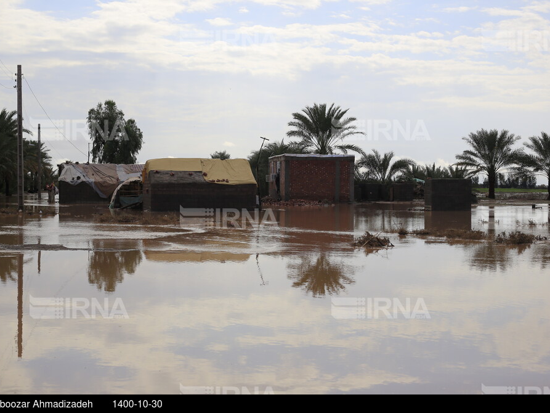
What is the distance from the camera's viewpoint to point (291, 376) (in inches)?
184

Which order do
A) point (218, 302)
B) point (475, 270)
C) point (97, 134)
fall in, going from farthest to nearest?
point (97, 134) > point (475, 270) > point (218, 302)

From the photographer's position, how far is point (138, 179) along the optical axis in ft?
103

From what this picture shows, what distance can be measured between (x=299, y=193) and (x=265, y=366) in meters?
34.3

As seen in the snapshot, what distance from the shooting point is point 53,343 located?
5478mm

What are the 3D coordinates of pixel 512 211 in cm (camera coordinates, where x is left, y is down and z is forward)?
(-1203, 23, 3039)

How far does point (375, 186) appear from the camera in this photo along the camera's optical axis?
43825mm

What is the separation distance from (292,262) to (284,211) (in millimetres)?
18133

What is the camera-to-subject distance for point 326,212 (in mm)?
28291

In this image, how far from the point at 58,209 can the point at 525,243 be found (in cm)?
2320

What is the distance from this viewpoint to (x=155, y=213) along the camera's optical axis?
86.7 feet

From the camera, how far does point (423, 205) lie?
121ft

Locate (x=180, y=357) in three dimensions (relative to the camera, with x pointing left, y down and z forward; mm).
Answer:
(798, 1281, 5092)

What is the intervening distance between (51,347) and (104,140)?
5514cm

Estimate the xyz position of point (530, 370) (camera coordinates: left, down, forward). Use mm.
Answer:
(-2053, 1319, 4823)

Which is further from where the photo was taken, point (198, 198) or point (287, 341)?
point (198, 198)

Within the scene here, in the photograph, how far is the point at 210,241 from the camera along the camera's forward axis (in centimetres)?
1443

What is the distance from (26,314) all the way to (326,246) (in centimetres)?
791

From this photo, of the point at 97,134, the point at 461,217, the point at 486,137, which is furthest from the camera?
the point at 97,134

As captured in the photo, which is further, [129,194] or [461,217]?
[129,194]

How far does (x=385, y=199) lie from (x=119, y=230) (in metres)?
29.8

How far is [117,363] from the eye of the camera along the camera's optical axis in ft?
16.1

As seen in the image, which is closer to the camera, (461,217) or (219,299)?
(219,299)
